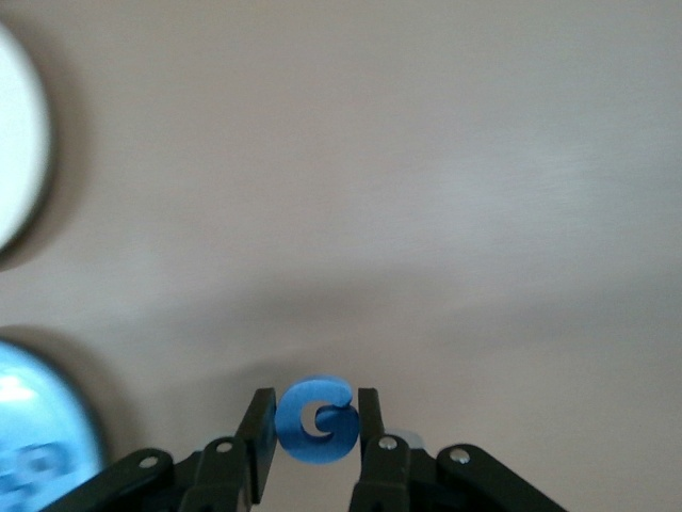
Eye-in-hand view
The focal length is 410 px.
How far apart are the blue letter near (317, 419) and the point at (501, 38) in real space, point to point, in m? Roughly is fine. Looks like 0.25 m.
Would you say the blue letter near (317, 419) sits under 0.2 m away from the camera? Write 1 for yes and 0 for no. 1
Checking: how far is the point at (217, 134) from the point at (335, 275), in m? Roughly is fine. That's roughly 0.12 m.
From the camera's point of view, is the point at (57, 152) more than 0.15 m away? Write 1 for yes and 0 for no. 1
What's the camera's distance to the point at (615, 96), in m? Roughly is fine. The depth is 0.25 m.
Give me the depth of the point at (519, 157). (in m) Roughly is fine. I'd say 0.26 m.
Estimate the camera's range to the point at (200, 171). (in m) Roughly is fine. Its depth is about 0.28 m.
